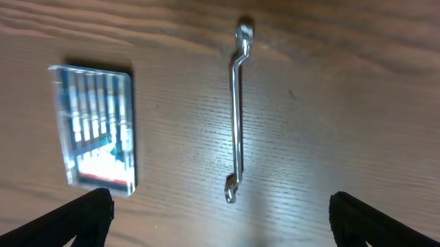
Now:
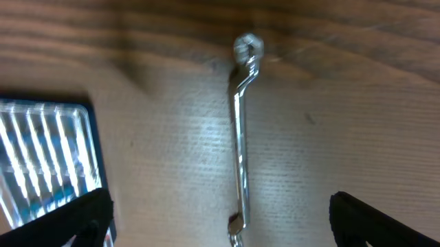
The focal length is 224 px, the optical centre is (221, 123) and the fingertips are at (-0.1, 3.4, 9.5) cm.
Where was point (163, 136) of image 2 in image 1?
[180, 101]
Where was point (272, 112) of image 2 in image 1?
[262, 88]
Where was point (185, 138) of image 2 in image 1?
[197, 104]
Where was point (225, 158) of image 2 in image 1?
[225, 124]
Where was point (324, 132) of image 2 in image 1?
[304, 106]
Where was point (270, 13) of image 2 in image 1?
[262, 12]
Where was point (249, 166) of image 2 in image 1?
[243, 131]
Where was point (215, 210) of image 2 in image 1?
[216, 169]
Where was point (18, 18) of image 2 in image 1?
[93, 9]
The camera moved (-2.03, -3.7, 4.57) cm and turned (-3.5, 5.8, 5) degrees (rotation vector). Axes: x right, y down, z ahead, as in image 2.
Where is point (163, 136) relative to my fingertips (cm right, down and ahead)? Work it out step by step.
In image 1: (180, 101)
Lens distortion: small
Corrected for the turn = (180, 101) rotated by (3.5, -5.8, -5) degrees = (153, 91)
Disparity in y = 91 - 136 = -45 px
Pixels from centre = 91 - 123 = -32 px
Depth = (focal length · move down - pixels from centre · move ahead) / disparity = (224 · (-3.7) - (-32) · 4.57) / (-45) = (-828.8 - (-146.24)) / (-45) = -682.56 / (-45) = 15.2 cm
Right of the camera = (x - centre x) · depth / focal length = (163 - 221) · 15.2 / 224 = -3.9 cm
Down from the camera = (y - centre y) · depth / focal length = (136 - 123) · 15.2 / 224 = 0.9 cm
From the fingertips = (right, down, depth) - fingertips = (-3.9, 0.9, 15.2) - (-0.1, 3.4, 9.5) = (-3.8, -2.5, 5.7) cm
Between the fingers? no
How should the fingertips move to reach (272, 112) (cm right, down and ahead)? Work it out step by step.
In image 1: (262, 88)
Lens distortion: small
Corrected for the turn = (262, 88) rotated by (3.5, -5.8, -5) degrees = (235, 72)
Disparity in y = 72 - 112 = -40 px
Pixels from centre = 72 - 123 = -51 px
Depth = (focal length · move down - pixels from centre · move ahead) / disparity = (224 · (-3.7) - (-51) · 4.57) / (-40) = (-828.8 - (-233.07)) / (-40) = -595.73 / (-40) = 14.9 cm
Right of the camera = (x - centre x) · depth / focal length = (272 - 221) · 14.9 / 224 = 3.4 cm
Down from the camera = (y - centre y) · depth / focal length = (112 - 123) · 14.9 / 224 = -0.7 cm
From the fingertips = (right, down, depth) - fingertips = (3.4, -0.7, 14.9) - (-0.1, 3.4, 9.5) = (3.5, -4.1, 5.4) cm
Between the fingers? no
